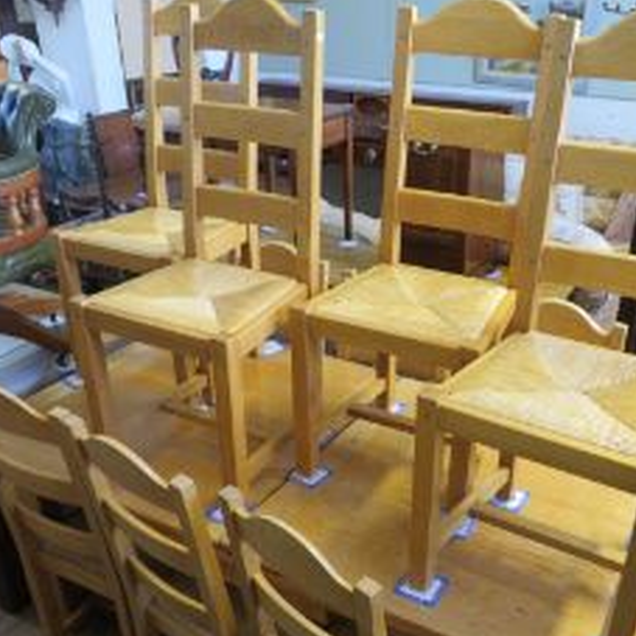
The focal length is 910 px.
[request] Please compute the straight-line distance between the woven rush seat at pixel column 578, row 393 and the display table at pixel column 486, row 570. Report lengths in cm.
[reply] 42.1cm
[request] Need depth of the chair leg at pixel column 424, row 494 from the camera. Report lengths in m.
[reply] 1.612m
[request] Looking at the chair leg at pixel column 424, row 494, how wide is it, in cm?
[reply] 5.0cm
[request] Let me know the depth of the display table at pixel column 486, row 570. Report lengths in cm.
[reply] 176.7cm
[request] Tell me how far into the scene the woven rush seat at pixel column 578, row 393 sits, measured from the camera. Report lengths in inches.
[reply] 61.6in
